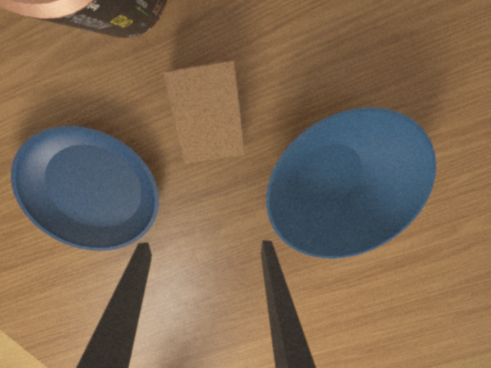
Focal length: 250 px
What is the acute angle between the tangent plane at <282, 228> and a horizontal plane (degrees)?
57 deg
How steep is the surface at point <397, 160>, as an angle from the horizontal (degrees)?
45 deg
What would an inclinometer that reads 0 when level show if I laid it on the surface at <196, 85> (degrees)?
0 deg
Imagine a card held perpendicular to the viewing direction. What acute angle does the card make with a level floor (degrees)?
27 deg
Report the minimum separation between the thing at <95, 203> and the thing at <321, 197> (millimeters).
101 millimeters
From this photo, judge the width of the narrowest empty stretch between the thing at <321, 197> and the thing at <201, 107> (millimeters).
27 millimeters
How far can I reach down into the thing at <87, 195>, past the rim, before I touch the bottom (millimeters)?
14 millimeters
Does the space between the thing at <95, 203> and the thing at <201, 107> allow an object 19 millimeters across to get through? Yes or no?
yes
